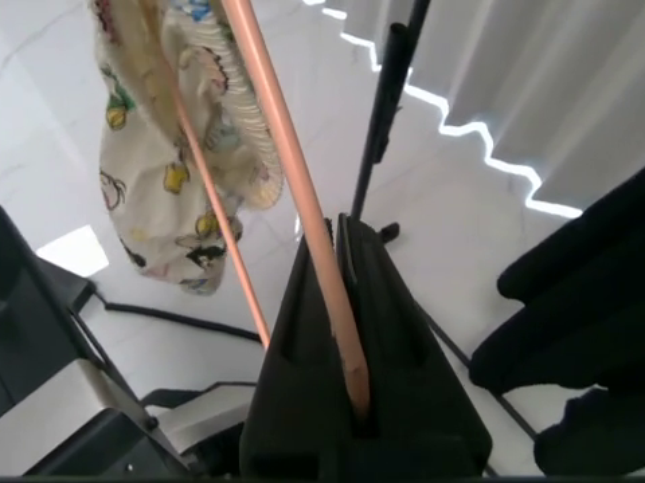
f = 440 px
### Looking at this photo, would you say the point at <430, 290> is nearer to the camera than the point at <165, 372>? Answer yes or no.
No.

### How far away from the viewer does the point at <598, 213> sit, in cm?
I'd say 58.3 centimetres.

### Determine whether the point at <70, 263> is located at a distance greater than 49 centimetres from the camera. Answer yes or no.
Yes.

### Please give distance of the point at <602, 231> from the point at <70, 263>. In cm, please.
My estimate is 121.9 centimetres.

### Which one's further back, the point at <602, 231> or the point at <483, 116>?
The point at <483, 116> is deeper.

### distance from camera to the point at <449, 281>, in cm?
126.6 centimetres.

